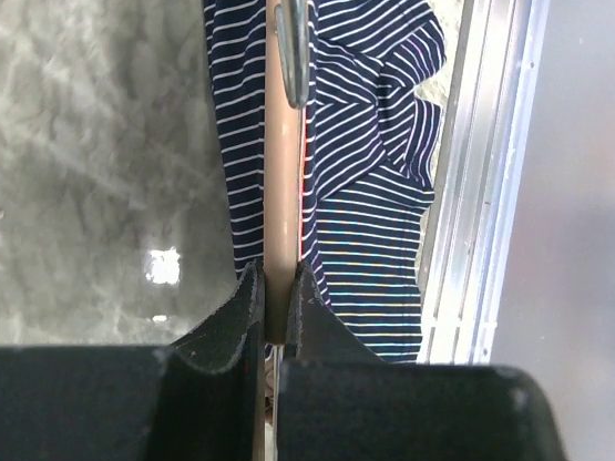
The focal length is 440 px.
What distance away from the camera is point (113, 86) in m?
0.197

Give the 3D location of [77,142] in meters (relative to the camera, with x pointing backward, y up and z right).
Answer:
(-0.192, 0.040, -0.104)

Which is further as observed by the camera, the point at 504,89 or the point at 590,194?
the point at 590,194

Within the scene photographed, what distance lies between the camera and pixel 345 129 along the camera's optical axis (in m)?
0.259

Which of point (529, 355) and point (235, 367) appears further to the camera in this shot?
point (529, 355)

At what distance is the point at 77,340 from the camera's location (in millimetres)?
200

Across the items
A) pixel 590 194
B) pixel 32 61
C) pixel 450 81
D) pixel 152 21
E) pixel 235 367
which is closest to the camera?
pixel 235 367

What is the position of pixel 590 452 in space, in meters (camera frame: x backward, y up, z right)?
(-0.489, -0.249, 0.316)

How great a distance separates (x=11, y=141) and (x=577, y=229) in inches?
18.34

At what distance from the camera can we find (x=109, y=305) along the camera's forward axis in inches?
8.12

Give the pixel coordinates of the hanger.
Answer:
(279, 186)

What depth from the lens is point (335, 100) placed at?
25.2 centimetres

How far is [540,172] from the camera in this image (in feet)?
1.253

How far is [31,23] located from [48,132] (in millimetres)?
45

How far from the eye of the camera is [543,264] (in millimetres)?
400

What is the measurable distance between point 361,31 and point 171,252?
0.172 meters

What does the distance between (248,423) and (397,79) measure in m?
0.249

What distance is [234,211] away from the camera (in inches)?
8.32
